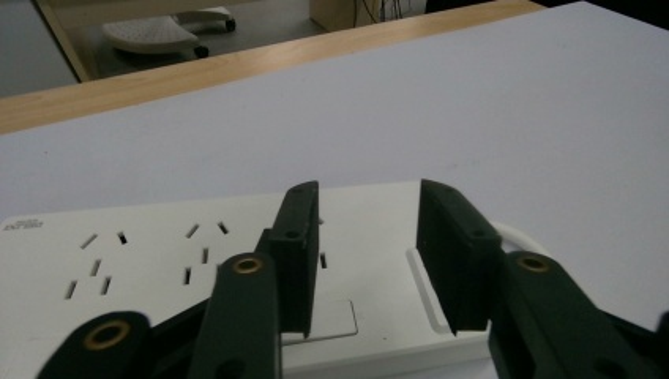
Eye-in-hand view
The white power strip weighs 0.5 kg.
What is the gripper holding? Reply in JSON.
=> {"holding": null}
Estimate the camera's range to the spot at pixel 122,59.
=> About 61.6 in.
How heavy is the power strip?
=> The power strip weighs 0.5 kg.
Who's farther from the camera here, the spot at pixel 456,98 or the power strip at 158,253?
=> The spot at pixel 456,98.
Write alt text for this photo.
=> Dark gripper fingers are open over a white power strip on a pale tabletop.
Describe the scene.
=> A white power strip with several sets of slotted sockets lies on a pale surface with a light wood edge beyond it. Two dark gripper fingers reach in from the bottom of the view. In the background, past the edge, are a grey floor and a pale object with dark casters.
